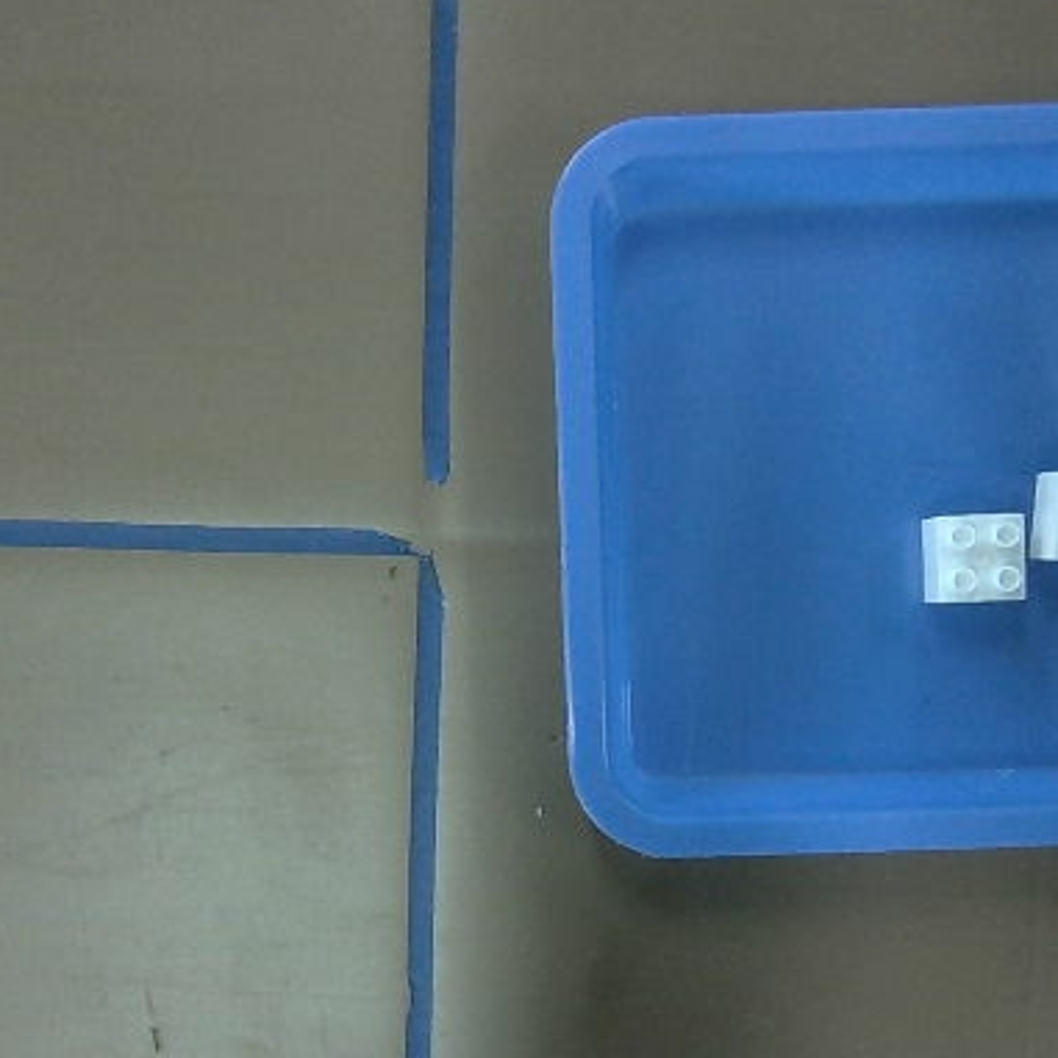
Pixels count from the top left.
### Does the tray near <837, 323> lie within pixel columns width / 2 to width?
Yes

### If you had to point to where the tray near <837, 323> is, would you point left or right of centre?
Right

